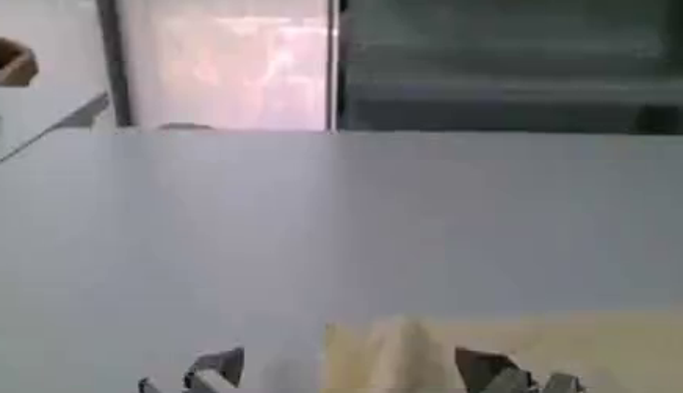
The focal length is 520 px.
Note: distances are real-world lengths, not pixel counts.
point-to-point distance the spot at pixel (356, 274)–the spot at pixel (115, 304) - 14.6cm
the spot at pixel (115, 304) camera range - 29.0cm
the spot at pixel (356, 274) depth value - 32.7cm
